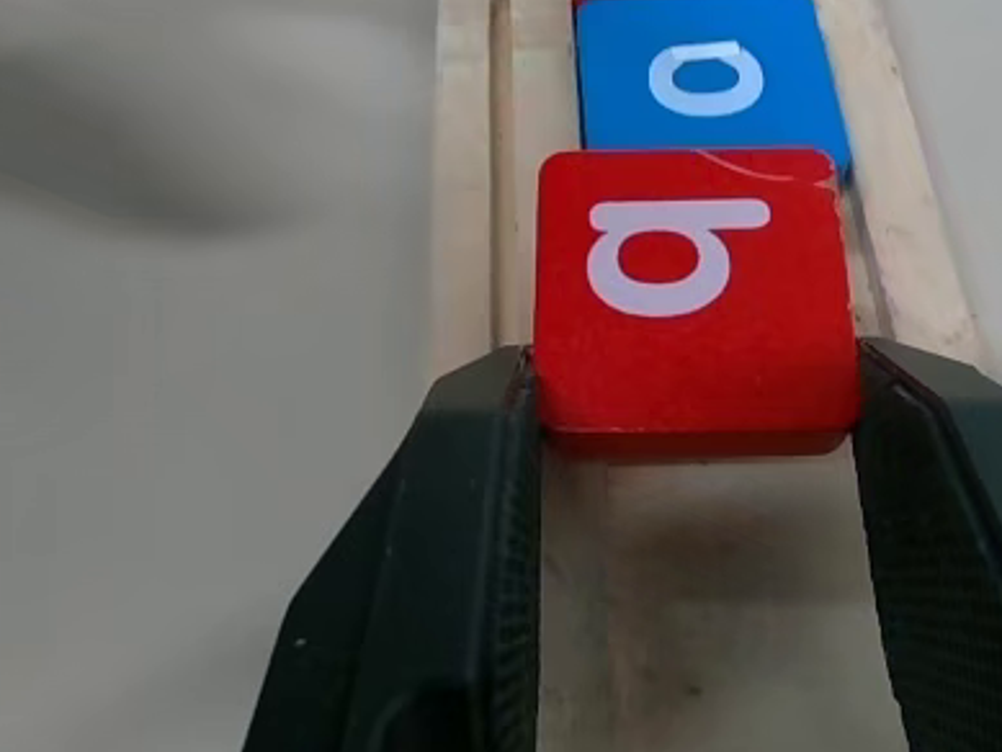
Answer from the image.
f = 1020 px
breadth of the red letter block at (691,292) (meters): 0.030
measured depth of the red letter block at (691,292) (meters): 0.100
